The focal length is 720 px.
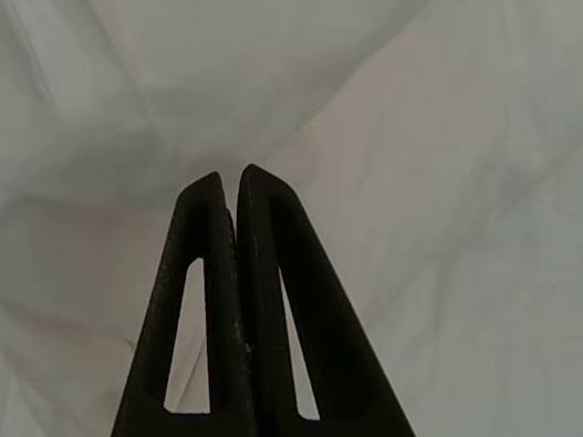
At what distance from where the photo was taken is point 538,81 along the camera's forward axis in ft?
1.068

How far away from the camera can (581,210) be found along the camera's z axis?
39.5cm

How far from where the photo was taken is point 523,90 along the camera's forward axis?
0.320 meters

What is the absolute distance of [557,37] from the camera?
0.330 metres

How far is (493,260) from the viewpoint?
37.9 cm

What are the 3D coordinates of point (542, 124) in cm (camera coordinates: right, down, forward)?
(10.5, -4.0, 33.3)

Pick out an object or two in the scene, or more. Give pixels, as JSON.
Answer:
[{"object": "duvet", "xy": [168, 30]}]

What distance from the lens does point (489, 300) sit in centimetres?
37.3

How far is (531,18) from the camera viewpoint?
0.323m

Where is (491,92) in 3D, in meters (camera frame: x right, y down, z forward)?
(0.078, -0.050, 0.309)

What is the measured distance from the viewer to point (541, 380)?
36.8 cm
